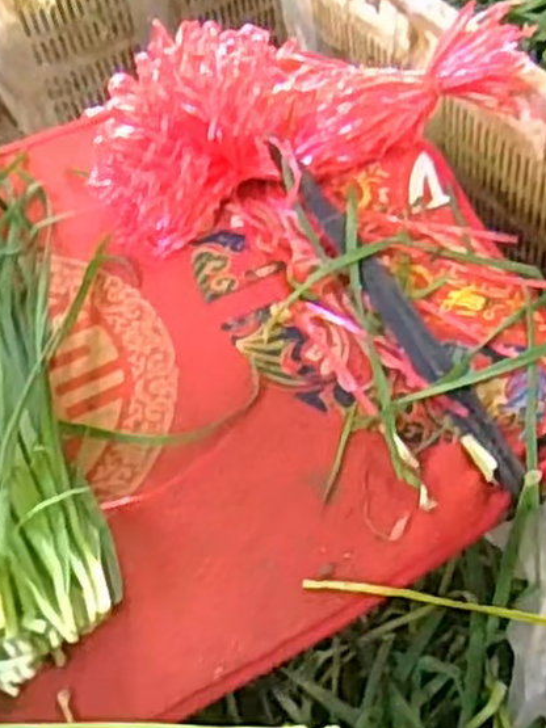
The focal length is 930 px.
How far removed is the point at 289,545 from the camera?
58.6cm

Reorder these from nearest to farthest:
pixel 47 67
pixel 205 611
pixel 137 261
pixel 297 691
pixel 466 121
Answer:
pixel 205 611
pixel 297 691
pixel 137 261
pixel 466 121
pixel 47 67

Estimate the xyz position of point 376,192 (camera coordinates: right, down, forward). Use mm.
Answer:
(82, -137, 738)

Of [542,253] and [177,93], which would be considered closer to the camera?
[177,93]

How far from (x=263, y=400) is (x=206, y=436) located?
4.5 centimetres

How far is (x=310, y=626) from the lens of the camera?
1.815 ft

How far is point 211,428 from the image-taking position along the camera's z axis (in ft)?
2.093

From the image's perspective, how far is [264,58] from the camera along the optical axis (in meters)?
0.725

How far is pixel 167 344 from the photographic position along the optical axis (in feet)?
2.229

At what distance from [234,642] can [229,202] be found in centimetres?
34.0

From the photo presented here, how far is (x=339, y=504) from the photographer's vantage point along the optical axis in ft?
1.957

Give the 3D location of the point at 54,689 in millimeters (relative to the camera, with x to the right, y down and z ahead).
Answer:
(-125, 187, 550)

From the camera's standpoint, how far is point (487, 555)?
67.8 cm

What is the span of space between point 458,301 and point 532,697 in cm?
27.7

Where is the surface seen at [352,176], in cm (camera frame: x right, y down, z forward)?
(6.3, -14.9, 74.1)

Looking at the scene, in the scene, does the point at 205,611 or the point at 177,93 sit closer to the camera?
the point at 205,611

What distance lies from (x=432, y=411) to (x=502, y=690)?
18.3cm

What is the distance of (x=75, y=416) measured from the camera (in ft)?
2.153

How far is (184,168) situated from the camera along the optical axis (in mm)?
680

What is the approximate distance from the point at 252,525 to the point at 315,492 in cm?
4.5

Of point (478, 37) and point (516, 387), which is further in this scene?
point (478, 37)

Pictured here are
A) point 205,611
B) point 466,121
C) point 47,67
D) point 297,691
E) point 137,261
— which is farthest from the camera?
point 47,67

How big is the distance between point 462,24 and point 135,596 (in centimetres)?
49.6
